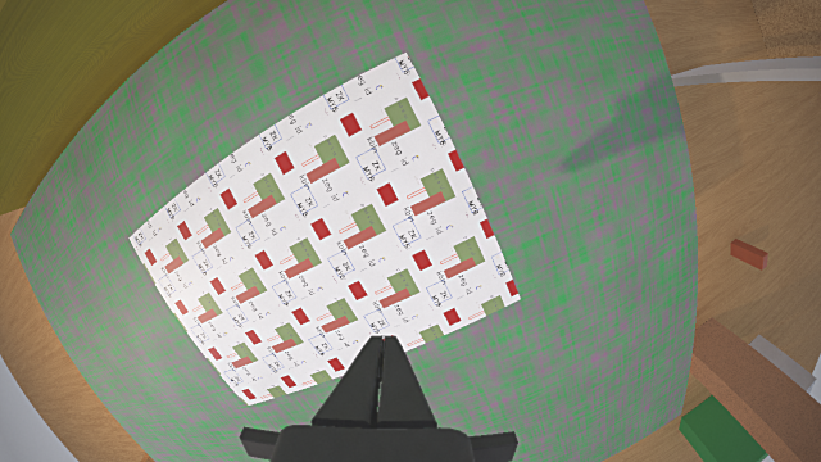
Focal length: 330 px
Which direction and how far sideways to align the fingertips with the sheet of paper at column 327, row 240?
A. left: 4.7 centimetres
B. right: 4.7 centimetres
A. left: 4.7 centimetres
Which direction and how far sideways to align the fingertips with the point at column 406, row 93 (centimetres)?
Right: 1.2 centimetres
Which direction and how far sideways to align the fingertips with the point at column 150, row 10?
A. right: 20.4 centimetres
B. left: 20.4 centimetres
B. left: 20.4 centimetres
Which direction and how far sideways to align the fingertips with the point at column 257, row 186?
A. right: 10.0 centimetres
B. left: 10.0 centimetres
B. left: 10.0 centimetres
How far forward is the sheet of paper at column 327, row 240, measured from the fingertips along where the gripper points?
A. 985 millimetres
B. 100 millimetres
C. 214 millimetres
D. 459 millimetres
B. 100 millimetres
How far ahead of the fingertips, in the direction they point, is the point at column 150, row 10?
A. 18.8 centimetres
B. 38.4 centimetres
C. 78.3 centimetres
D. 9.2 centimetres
D. 9.2 centimetres
